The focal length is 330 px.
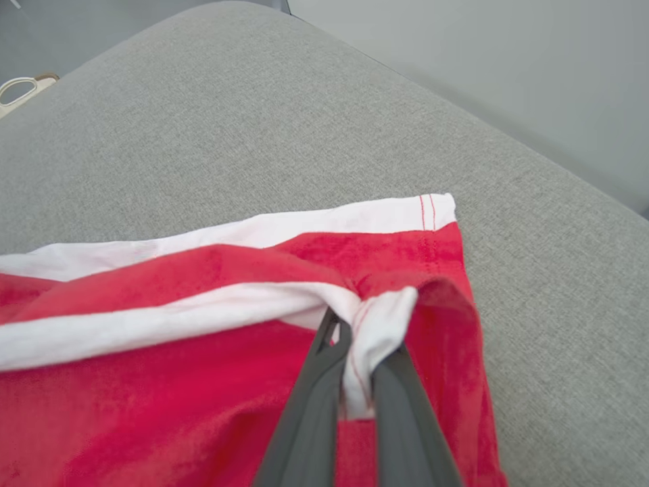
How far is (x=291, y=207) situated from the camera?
0.207 metres

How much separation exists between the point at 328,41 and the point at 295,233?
0.797ft

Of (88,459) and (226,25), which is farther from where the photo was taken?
(226,25)

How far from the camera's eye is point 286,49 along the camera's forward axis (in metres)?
0.342

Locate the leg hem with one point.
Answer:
(385, 318)

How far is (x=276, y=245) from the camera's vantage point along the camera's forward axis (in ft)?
0.603

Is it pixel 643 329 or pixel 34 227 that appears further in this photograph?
pixel 34 227

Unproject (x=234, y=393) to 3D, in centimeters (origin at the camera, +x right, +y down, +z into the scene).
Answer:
(-3.8, 6.4, 14.1)

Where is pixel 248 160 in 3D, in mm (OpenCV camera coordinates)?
(-52, -57, 244)

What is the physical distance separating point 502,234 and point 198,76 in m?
0.316

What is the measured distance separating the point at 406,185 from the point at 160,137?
0.675ft

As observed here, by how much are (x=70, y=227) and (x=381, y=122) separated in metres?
0.226

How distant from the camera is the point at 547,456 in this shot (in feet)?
0.343

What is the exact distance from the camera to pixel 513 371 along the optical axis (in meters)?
0.124

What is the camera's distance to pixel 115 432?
0.143m

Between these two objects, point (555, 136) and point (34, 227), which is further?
point (555, 136)

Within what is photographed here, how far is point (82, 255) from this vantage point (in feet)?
0.682

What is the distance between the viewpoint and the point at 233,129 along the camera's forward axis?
27.5 cm
